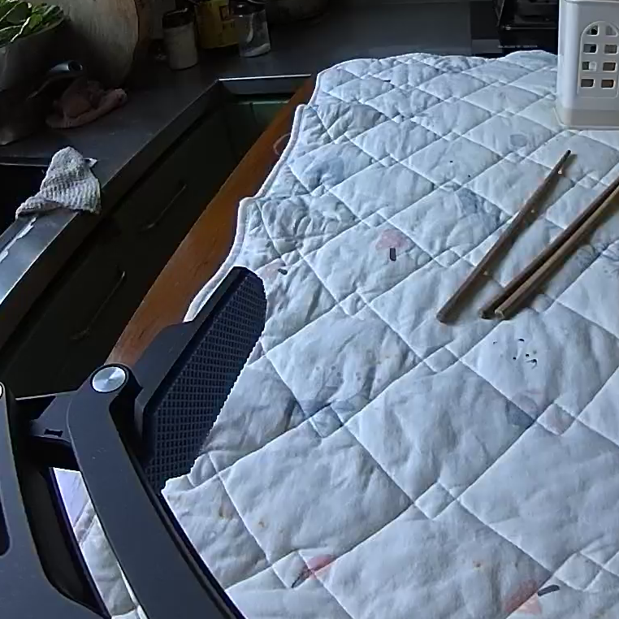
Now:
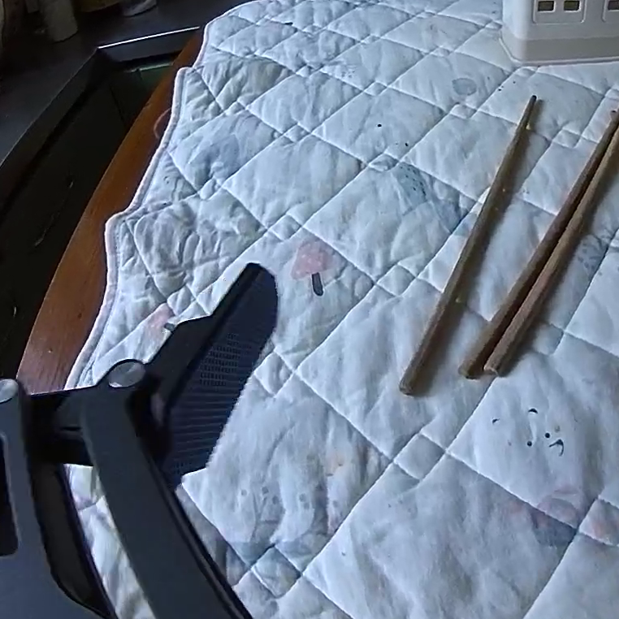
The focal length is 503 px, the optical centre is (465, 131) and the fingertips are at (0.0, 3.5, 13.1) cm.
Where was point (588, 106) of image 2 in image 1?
[610, 161]
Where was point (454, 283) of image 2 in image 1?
[484, 262]
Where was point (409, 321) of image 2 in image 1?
[451, 281]
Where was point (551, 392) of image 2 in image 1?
[535, 331]
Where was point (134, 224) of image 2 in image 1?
[262, 205]
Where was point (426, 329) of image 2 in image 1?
[460, 287]
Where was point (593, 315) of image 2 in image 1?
[577, 293]
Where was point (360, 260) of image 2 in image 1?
[424, 244]
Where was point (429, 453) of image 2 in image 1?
[448, 359]
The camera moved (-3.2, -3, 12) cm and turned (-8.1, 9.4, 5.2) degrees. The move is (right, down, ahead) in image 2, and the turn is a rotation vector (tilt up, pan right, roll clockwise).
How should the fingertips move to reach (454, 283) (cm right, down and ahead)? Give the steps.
In image 1: (484, 262)
Lens distortion: small
Without the rotation = (484, 262) rotated by (8.1, -9.4, -5.2) degrees = (410, 190)
Parallax in y = 190 - 283 = -93 px
Pixels from centre = 190 - 131 = 59 px
Depth = (focal length · move down - pixels from centre · move ahead) / parallax = (503 · (-3) - 59 · 12) / (-93) = (-1509 - 708) / (-93) = -2217 / (-93) = 23.8 cm
Right of the camera ≈ -0.5 cm
Down from the camera ≈ 7.5 cm
Offset = (right, down, depth) - fingertips = (-0.5, 7.5, 23.8) - (0.0, 3.5, 13.1) = (-0.5, 4.0, 10.7) cm
Between the fingers? no
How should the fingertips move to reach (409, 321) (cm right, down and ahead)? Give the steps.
In image 1: (451, 281)
Lens distortion: small
Without the rotation = (451, 281) rotated by (8.1, -9.4, -5.2) degrees = (379, 212)
Parallax in y = 212 - 321 = -109 px
Pixels from centre = 212 - 131 = 81 px
Depth = (focal length · move down - pixels from centre · move ahead) / parallax = (503 · (-3) - 81 · 12) / (-109) = (-1509 - 972) / (-109) = -2481 / (-109) = 22.8 cm
Right of the camera ≈ -2.7 cm
Down from the camera ≈ 9.1 cm
Offset = (right, down, depth) - fingertips = (-2.7, 9.1, 22.8) - (0.0, 3.5, 13.1) = (-2.7, 5.6, 9.7) cm
Between the fingers? no
